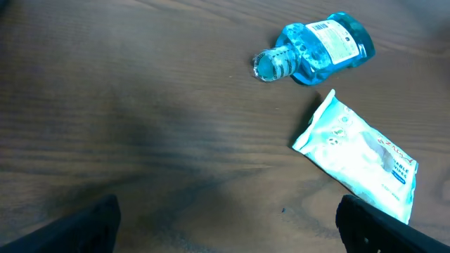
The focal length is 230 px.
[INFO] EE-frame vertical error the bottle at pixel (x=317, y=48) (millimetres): up: 40
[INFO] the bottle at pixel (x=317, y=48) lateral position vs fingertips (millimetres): right: 98
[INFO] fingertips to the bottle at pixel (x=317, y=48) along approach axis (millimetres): 185
